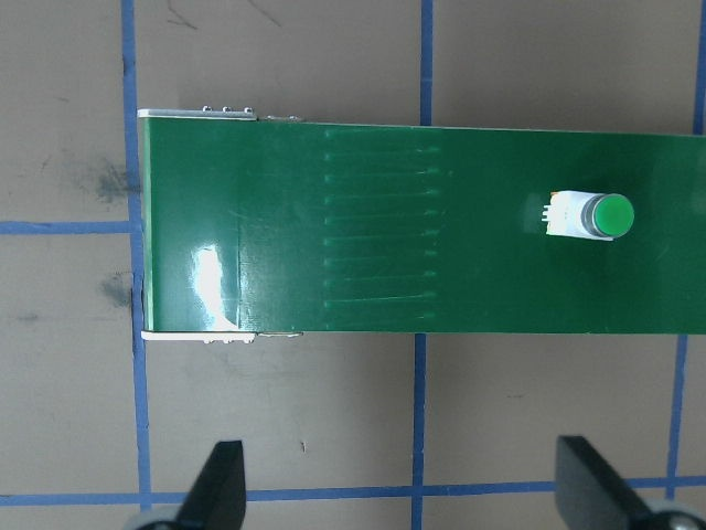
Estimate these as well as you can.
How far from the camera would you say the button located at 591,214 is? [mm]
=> 332 millimeters
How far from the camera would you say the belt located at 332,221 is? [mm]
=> 366 millimeters
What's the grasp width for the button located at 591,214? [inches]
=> 1.2 inches
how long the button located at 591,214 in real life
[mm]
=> 63 millimeters
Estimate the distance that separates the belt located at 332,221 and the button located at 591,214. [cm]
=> 17.4 centimeters
